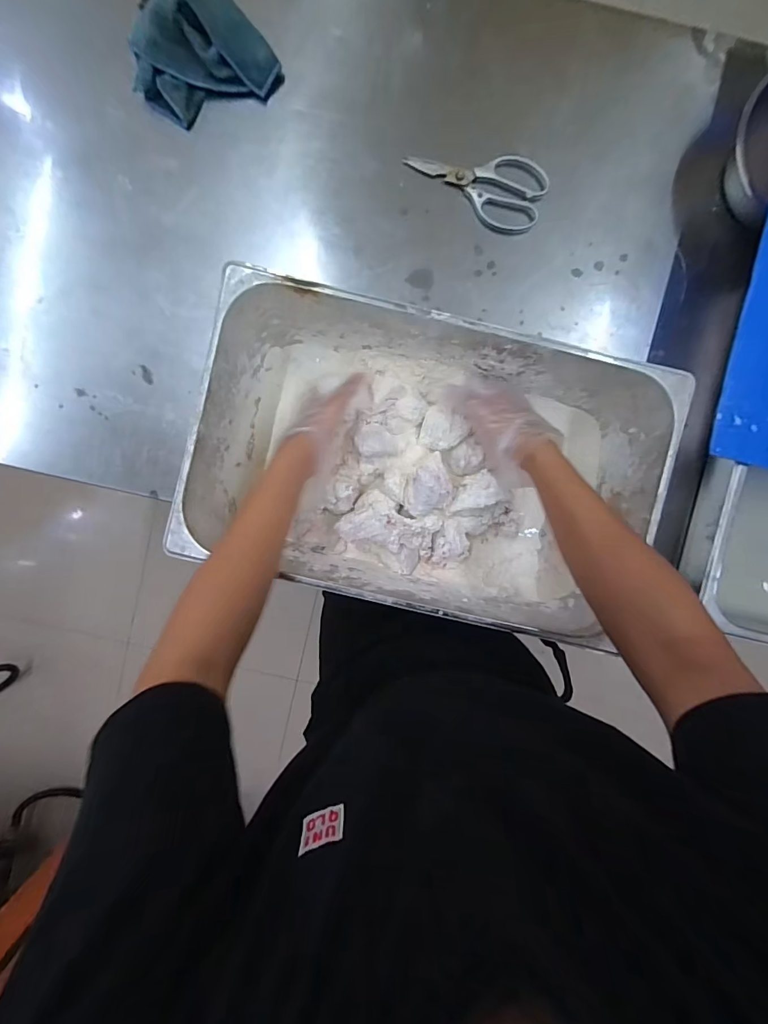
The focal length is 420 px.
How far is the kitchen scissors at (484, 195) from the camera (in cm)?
58.5
